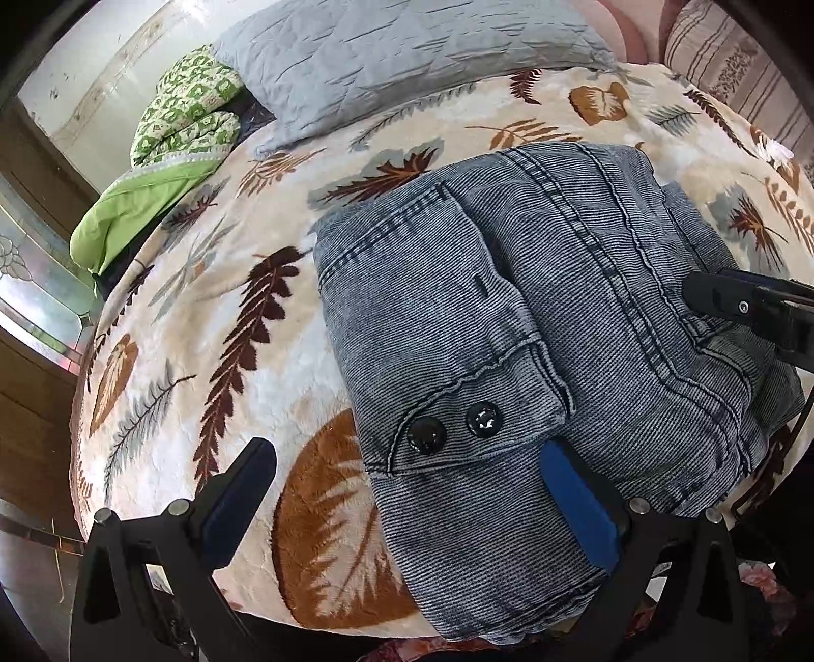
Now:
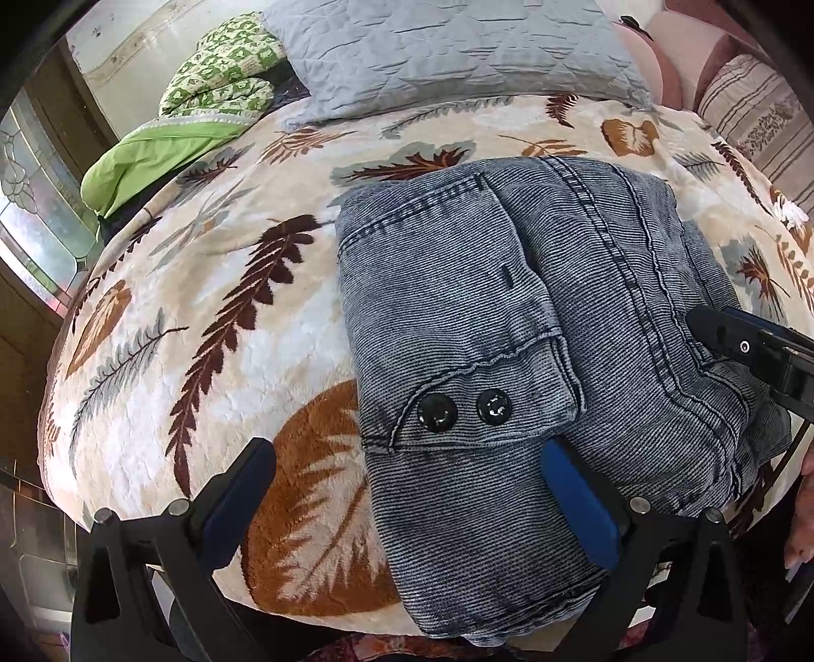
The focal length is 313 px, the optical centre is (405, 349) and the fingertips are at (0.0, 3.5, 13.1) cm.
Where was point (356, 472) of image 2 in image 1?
[368, 494]
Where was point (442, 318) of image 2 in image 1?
[423, 339]
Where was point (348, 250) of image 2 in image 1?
[326, 285]
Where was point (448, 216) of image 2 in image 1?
[415, 233]
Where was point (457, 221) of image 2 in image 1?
[424, 237]
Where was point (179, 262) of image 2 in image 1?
[177, 311]
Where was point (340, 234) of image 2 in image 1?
[318, 268]
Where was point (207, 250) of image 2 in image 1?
[200, 295]
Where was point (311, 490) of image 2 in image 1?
[330, 515]
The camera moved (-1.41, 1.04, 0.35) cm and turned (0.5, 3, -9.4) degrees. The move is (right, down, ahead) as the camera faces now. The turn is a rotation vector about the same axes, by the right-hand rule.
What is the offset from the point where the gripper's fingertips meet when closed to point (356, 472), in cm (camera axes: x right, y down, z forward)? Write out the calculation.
Match in image 1: (368, 494)
Lens distortion: small
Without the rotation = (368, 494) rotated by (-0.5, -3, 9.4) degrees = (327, 489)
Disparity in x = 327 - 356 = -29 px
Pixels from centre = 327 - 405 = -78 px
Depth = (focal length × move right - pixels from centre × move ahead) / disparity = (313 × (-1.41) - (-78) × 0.35) / (-29) = (-441.33 - (-27.3)) / (-29) = -414.03 / (-29) = 14.3 cm
Right of the camera ≈ -2.4 cm
Down from the camera ≈ 6.0 cm
From the fingertips = (right, down, depth) - fingertips = (-2.4, 6.0, 14.3) - (0.0, 3.5, 13.1) = (-2.4, 2.5, 1.2) cm
Would closing now pinch that exact spot? no
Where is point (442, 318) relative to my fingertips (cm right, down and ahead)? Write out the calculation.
Match in image 1: (423, 339)
Lens distortion: small
Without the rotation = (423, 339) rotated by (-0.5, -3, 9.4) degrees = (408, 343)
Disparity in x = 408 - 442 = -34 px
Pixels from centre = 408 - 405 = 3 px
Depth = (focal length × move right - pixels from centre × move ahead) / disparity = (313 × (-1.41) - 3 × 0.35) / (-34) = (-441.33 - 1.05) / (-34) = -442.38 / (-34) = 13.0 cm
Right of the camera = (x - centre x) × depth / focal length = (442 - 405) × 13.0 / 313 = 1.5 cm
Down from the camera = (y - centre y) × depth / focal length = (318 - 349) × 13.0 / 313 = -1.3 cm
From the fingertips = (right, down, depth) - fingertips = (1.5, -1.3, 13.0) - (0.0, 3.5, 13.1) = (1.5, -4.8, -0.1) cm
Would closing now pinch that exact spot? no
